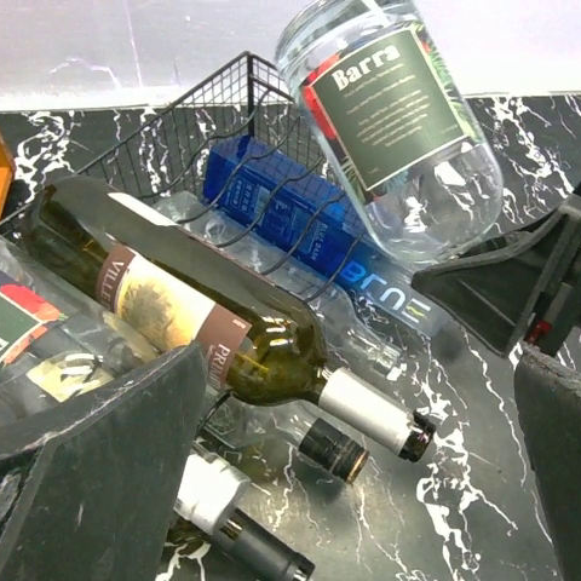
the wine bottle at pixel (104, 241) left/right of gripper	left
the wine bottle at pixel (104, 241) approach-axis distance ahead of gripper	14.7 cm
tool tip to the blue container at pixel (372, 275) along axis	26.7 cm
